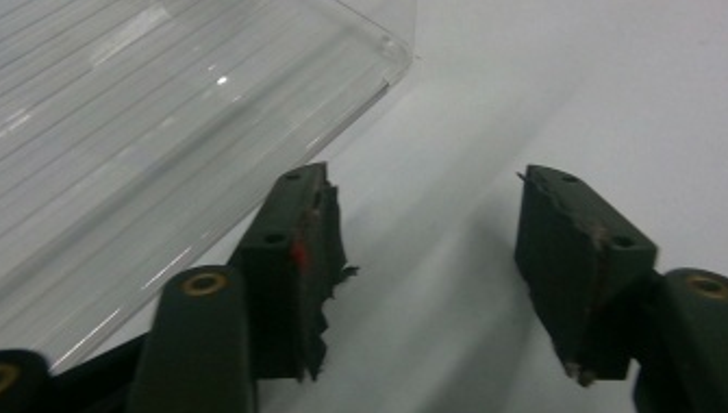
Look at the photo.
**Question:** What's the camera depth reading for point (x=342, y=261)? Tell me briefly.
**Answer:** Roughly 10.5 cm.

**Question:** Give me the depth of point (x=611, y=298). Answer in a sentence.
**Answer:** I'd estimate 6.6 cm.

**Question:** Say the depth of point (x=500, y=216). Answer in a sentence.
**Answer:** That's 11.5 cm.

